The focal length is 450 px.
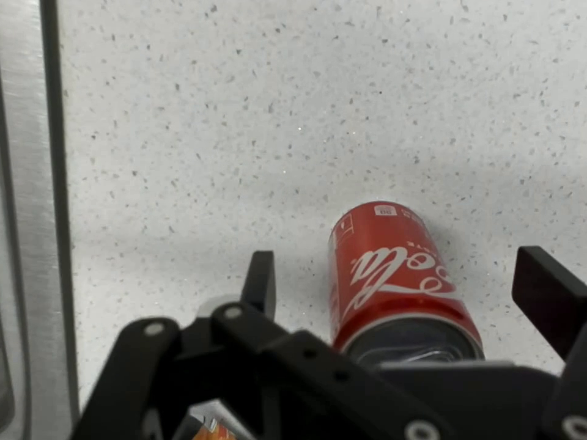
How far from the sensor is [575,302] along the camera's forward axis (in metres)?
0.12

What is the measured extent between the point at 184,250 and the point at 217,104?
0.289 feet

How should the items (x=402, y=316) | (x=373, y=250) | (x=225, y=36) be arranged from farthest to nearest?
(x=225, y=36) > (x=373, y=250) > (x=402, y=316)

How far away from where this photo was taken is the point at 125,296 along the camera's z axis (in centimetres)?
28.0

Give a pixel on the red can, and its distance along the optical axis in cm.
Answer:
(395,263), 17.8 cm

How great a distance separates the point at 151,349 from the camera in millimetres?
100

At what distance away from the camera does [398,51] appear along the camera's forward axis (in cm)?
21.1

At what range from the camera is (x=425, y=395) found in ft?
0.28

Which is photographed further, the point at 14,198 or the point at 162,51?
the point at 14,198

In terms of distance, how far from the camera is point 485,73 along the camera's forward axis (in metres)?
0.21

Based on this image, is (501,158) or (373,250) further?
(501,158)

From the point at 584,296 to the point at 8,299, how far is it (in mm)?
310

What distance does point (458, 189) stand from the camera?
0.24 metres

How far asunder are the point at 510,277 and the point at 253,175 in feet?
0.53

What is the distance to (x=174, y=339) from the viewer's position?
10.5 centimetres

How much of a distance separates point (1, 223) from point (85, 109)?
3.57 inches

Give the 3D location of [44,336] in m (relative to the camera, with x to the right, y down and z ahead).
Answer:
(-0.158, 0.074, 0.292)

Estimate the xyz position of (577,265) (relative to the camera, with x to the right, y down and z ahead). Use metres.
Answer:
(0.164, 0.026, 0.252)
